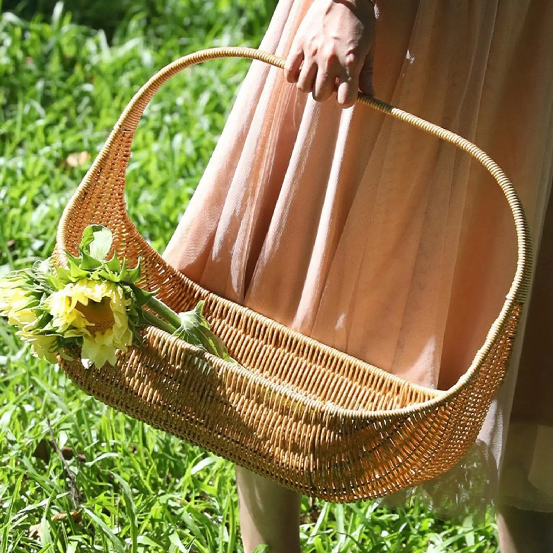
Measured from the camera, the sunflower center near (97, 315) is 147.6 centimeters away.
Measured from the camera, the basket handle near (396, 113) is 141.1 centimeters away.
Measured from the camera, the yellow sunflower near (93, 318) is 147.4 centimeters away.
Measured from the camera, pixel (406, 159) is 149.4 centimeters away.
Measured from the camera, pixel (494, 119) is 150.4 centimeters away.
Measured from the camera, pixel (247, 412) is 146.4 centimeters away.
